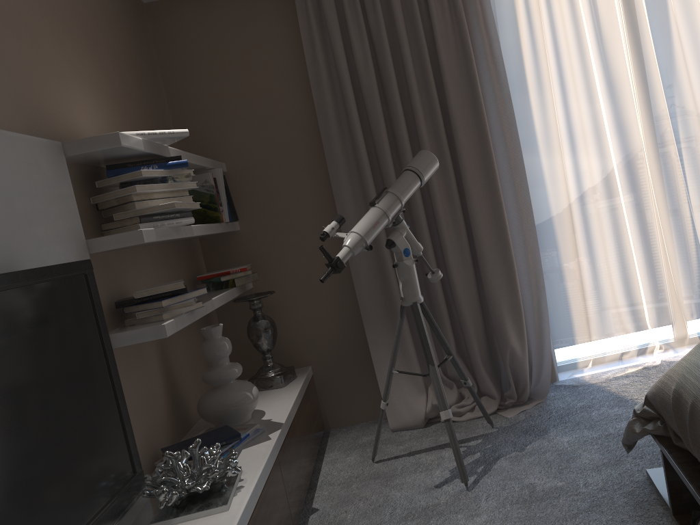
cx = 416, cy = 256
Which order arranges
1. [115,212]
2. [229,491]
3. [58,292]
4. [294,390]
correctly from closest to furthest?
[58,292] < [229,491] < [115,212] < [294,390]

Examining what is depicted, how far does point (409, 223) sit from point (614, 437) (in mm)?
1482

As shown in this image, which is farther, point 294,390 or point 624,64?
point 624,64

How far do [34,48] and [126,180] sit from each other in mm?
505

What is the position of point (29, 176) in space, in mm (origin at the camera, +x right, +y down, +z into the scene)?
(-1121, -231, 1744)

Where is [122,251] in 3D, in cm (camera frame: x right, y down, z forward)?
(-115, -2, 234)

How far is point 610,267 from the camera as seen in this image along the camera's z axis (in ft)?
11.2

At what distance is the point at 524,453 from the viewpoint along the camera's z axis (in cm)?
265

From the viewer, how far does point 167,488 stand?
5.87 ft

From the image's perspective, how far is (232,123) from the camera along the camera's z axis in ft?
10.8

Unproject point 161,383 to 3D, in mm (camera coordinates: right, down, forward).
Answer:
(-1041, 521, 2459)

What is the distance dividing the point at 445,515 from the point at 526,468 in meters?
0.43

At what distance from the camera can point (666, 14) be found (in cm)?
329

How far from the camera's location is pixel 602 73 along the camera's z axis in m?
3.36

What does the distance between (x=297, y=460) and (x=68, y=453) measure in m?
1.27

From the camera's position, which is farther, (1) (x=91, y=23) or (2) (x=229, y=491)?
(1) (x=91, y=23)

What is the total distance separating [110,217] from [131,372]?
0.58 metres

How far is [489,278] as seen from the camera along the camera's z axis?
318cm

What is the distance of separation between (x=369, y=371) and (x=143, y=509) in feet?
5.49

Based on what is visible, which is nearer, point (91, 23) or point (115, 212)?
point (115, 212)

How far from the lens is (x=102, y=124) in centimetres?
241

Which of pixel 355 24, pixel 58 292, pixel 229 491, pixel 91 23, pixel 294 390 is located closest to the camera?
pixel 58 292

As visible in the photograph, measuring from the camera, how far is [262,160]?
3309 millimetres
